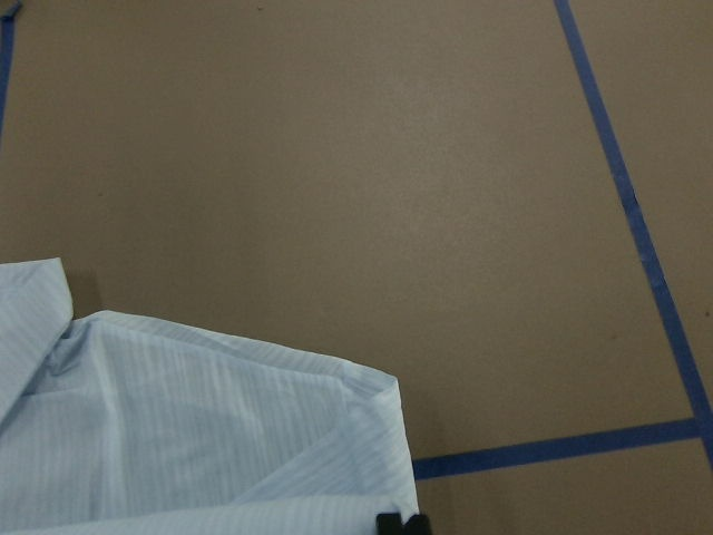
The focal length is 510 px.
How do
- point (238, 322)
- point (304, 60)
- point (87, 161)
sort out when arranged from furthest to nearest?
point (304, 60), point (87, 161), point (238, 322)

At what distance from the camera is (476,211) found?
314 mm

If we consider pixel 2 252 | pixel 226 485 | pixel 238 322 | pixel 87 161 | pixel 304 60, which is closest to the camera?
pixel 226 485

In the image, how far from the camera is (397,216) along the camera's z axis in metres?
0.315

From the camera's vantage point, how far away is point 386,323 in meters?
0.292

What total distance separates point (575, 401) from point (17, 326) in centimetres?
31.6

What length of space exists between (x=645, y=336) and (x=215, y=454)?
24.1 centimetres

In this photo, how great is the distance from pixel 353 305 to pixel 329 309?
1.4 centimetres

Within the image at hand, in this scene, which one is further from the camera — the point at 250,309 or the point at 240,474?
the point at 250,309

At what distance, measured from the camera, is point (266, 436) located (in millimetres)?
271

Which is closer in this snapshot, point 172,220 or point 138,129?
point 172,220

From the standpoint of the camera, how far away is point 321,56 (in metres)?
0.359

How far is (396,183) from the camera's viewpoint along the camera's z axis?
0.322 meters

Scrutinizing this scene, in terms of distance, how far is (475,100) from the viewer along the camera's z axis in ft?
1.120

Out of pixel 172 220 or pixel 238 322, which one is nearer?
pixel 238 322

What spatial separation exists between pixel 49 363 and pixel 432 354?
0.706 ft

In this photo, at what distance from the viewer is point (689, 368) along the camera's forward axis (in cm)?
27.7

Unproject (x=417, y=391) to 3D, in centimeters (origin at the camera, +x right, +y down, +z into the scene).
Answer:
(3.2, 6.8, 27.8)

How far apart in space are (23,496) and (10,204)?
0.582ft

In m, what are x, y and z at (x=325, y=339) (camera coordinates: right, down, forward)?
(-0.018, 0.041, 0.290)

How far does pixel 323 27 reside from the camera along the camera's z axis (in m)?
0.368

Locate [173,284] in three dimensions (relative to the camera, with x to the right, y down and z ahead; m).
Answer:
(-0.109, 0.011, 0.305)
